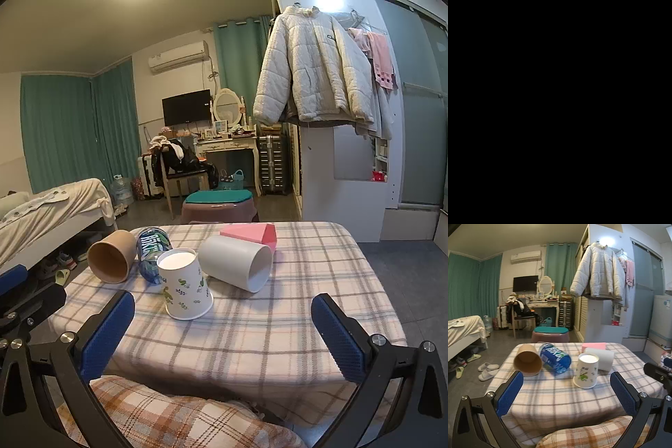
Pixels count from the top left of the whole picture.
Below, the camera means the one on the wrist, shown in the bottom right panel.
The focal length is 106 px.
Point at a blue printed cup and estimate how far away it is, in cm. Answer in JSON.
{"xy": [555, 359], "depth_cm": 30.5}
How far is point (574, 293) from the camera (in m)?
0.994
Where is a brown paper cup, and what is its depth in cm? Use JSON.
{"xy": [527, 360], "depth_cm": 36.2}
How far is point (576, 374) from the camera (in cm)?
28.3
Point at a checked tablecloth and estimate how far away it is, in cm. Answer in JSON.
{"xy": [556, 394], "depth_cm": 24.7}
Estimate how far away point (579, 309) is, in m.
2.098
